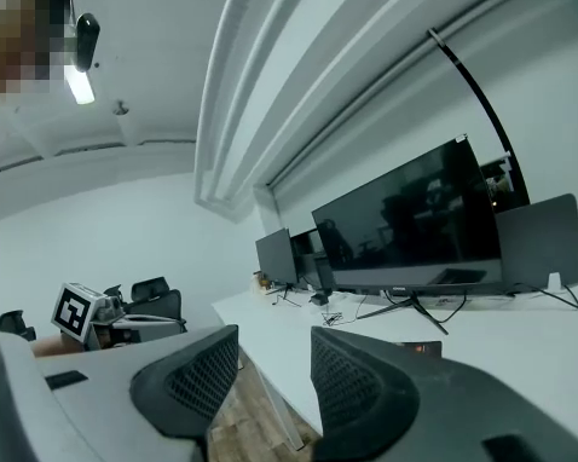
> From the camera's viewpoint, is the surface at (340, 130) closer in than the surface at (388, 247)? Answer yes or no.
no
> Which is nearer to the camera, would you say: the surface at (403, 277) or the surface at (191, 346)?
the surface at (191, 346)
> Could you tell me how far apart the surface at (420, 313) and the surface at (388, 247) really are?
25.9 cm
